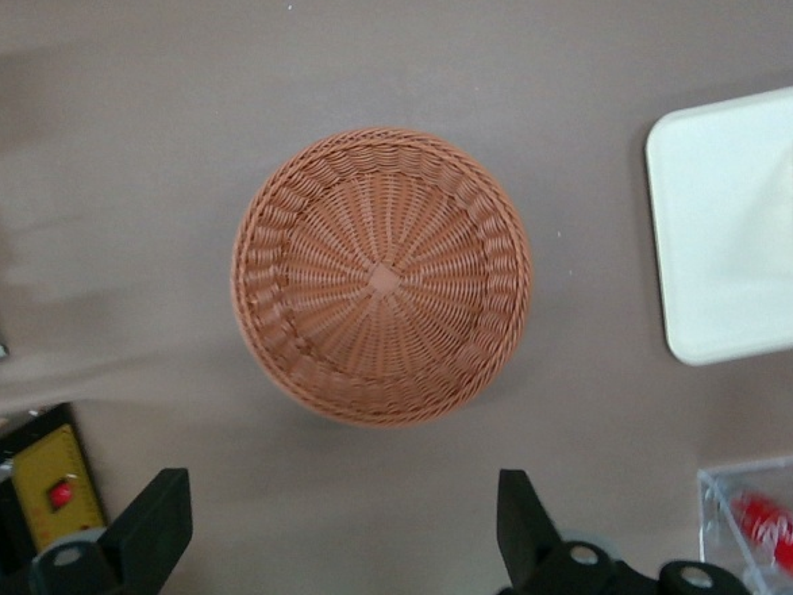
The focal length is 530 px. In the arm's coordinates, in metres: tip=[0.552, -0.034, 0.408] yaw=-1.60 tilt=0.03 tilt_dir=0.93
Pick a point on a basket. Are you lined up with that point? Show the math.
Basket: pixel (381, 276)
Where the gripper would land: (384, 304)
Error right in the image ≈ -0.002 m
Error up in the image ≈ 0.030 m
Image right, in the arm's axes = (cos(yaw), sin(yaw)) = (cos(-1.60), sin(-1.60)) = (-0.029, -1.000)
Image up, in the arm's axes = (-sin(yaw), cos(yaw)) = (1.000, -0.029)
Move = error right × image right + error up × image up = -0.002 × (-0.029, -1.000) + 0.030 × (1.000, -0.029) = (0.030, 0.001) m
New position = tip + move = (0.552, -0.034) + (0.030, 0.001) = (0.582, -0.033) m
Distance to move = √(0.030² + 0.001²) = 0.030 m
Lined up (within 0.02 m)? 0.030 ≥ 0.02, so no
